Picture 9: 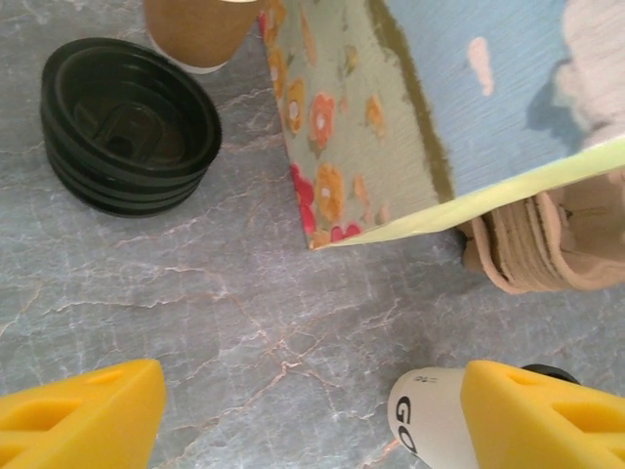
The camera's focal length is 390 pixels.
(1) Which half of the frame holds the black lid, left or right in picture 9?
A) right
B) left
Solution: B
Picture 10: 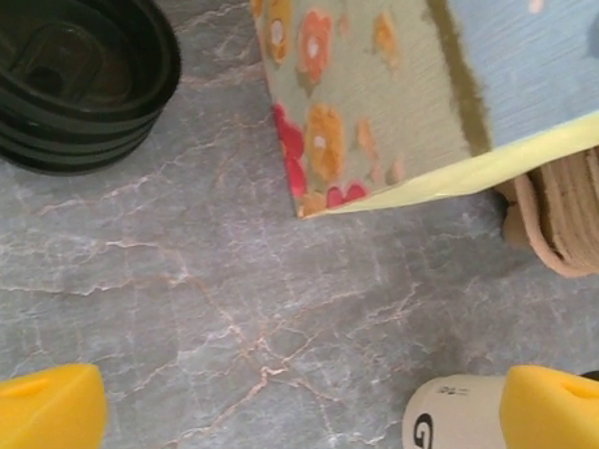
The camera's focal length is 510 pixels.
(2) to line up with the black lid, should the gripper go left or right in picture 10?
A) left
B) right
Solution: A
